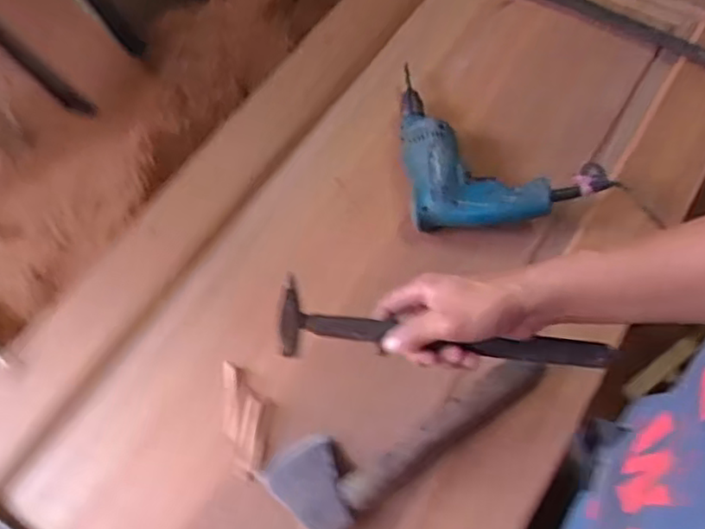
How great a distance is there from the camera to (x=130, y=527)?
0.708 meters

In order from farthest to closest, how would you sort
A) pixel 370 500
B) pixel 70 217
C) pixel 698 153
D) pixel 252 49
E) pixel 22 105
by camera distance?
pixel 252 49 > pixel 22 105 > pixel 70 217 > pixel 698 153 > pixel 370 500

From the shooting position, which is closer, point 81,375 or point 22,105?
point 81,375

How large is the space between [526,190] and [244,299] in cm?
37.6

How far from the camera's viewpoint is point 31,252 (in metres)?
0.964

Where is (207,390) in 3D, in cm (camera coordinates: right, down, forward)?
(-17.5, 15.2, 80.2)

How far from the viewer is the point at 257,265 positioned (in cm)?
86.5

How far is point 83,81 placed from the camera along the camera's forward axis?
114.4 cm

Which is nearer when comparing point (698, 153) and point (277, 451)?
point (277, 451)

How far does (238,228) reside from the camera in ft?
2.879

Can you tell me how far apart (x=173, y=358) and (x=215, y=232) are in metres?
0.176

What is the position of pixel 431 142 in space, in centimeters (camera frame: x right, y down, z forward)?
(10.0, -15.4, 83.7)

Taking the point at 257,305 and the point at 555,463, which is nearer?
the point at 555,463

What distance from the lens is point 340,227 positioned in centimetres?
88.2

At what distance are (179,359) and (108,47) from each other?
64.8 cm

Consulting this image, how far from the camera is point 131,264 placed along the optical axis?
85.9 cm

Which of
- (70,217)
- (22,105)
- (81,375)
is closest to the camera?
(81,375)

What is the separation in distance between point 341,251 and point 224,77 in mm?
455

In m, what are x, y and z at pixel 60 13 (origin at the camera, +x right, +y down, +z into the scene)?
(-0.490, -0.422, 1.117)

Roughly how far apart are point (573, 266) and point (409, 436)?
283mm

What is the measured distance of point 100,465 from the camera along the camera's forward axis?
741 mm

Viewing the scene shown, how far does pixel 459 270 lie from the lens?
0.861m

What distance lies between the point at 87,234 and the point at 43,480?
36.5 cm
